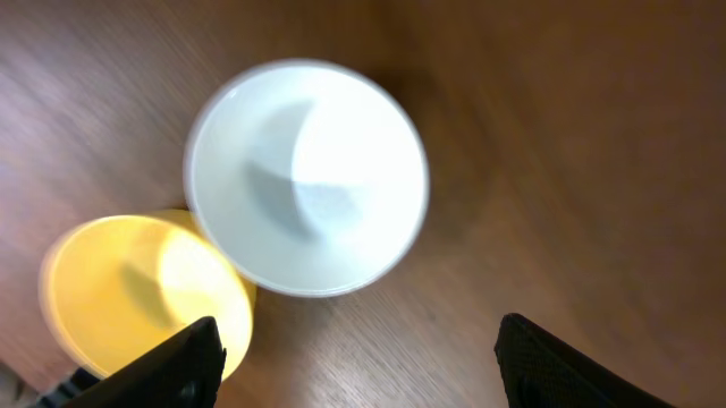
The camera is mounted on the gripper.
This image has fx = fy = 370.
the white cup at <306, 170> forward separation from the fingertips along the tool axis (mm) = 138
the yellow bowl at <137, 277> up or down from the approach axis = down
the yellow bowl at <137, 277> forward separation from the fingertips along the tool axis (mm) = 129
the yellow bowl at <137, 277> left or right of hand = left
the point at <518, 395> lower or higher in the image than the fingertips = lower
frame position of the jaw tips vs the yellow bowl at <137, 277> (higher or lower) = lower
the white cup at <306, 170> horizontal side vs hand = left
